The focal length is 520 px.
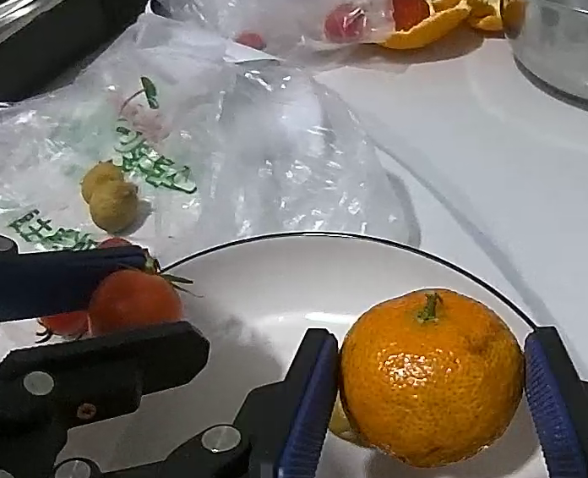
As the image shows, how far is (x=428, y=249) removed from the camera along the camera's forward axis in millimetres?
211

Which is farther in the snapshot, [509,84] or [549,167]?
[509,84]

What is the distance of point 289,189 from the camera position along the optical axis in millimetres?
231

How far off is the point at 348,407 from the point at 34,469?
2.73 inches

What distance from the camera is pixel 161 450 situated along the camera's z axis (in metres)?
0.168

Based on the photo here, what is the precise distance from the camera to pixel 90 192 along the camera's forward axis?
27.4cm

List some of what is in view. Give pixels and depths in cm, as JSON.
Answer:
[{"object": "orange", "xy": [432, 378], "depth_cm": 10.0}]

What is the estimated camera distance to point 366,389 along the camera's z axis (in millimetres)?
107

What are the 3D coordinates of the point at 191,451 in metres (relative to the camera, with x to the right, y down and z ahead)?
(-0.019, 0.035, 0.081)

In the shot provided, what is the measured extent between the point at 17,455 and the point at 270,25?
306mm

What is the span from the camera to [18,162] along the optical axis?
33.5 cm

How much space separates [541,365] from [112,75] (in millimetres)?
309

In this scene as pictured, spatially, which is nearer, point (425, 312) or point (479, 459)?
point (425, 312)

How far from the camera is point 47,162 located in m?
0.331

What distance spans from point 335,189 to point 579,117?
149 mm

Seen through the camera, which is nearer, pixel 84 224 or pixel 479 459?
pixel 479 459

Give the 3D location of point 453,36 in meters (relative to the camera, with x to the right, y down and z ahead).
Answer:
(0.109, -0.145, 0.340)

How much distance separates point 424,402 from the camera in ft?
0.325
